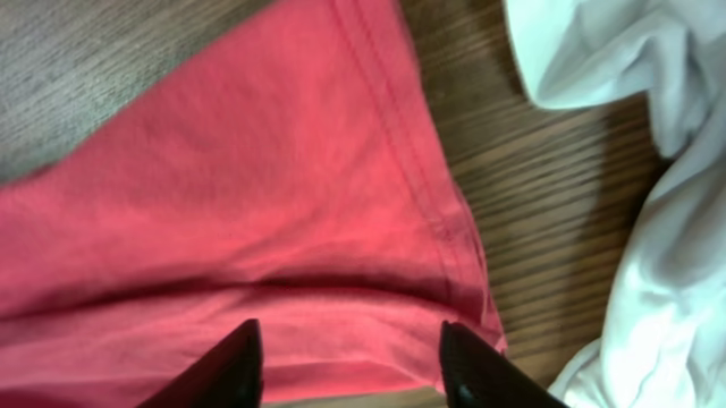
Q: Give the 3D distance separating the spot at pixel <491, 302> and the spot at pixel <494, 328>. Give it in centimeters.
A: 1.5 cm
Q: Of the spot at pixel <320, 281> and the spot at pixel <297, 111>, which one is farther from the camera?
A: the spot at pixel <320, 281>
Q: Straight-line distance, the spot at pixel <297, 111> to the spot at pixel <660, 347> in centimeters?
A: 16.4 cm
